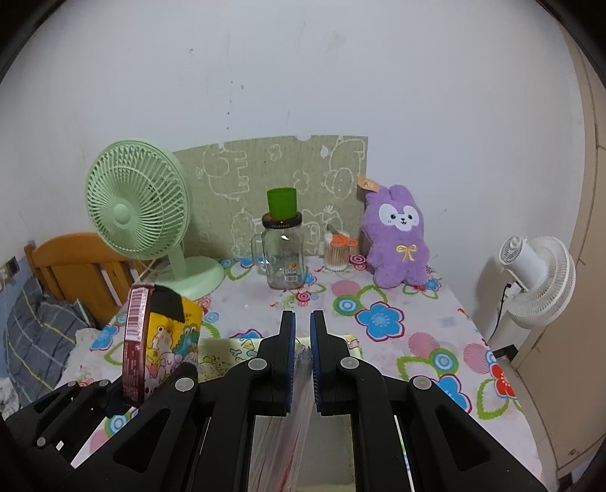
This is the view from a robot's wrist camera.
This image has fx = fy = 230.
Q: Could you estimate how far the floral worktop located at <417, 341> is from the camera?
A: Approximately 30.9 centimetres
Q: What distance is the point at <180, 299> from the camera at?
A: Approximately 12.6 centimetres
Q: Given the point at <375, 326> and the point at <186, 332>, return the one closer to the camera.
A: The point at <186, 332>
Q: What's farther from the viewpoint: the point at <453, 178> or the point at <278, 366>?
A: The point at <453, 178>
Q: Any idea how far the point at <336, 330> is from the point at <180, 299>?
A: Approximately 26.9 centimetres
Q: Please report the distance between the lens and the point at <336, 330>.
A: Approximately 34.8 centimetres
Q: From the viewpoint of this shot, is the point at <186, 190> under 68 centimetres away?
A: Yes
